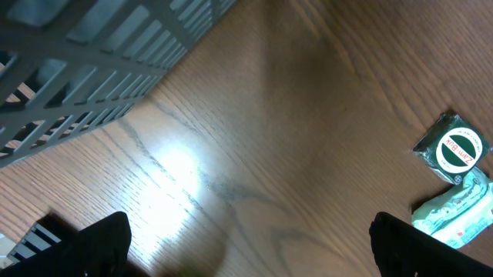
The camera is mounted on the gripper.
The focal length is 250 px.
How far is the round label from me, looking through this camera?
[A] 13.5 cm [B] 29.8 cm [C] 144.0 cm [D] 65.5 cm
B
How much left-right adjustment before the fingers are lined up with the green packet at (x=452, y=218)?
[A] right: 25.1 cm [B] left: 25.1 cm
A
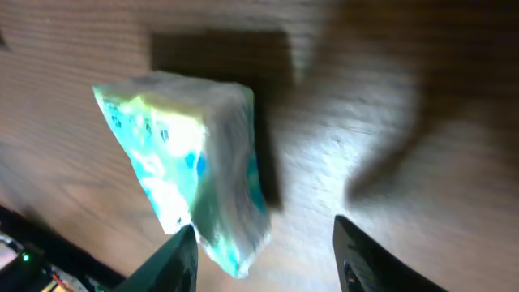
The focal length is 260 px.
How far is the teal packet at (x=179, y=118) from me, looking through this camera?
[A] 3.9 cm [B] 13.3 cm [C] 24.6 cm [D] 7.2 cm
D
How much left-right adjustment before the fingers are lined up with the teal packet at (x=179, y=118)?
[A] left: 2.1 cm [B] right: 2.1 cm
A
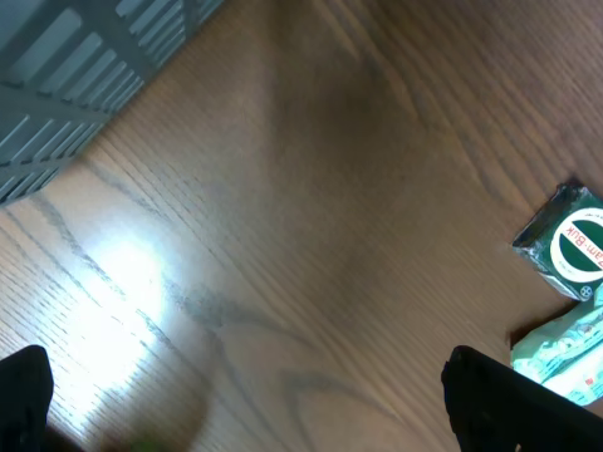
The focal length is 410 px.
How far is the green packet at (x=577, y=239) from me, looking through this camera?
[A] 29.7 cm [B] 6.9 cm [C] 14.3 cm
A
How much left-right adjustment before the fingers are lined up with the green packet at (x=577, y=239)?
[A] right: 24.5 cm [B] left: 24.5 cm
A
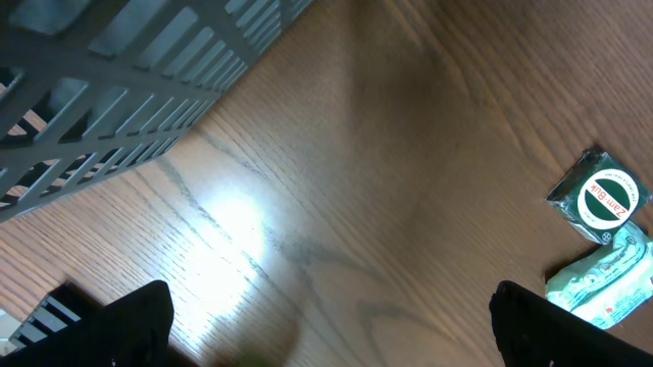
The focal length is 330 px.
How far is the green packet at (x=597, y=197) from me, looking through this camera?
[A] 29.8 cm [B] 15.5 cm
A
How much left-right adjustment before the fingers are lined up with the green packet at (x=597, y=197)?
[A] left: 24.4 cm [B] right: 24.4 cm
B
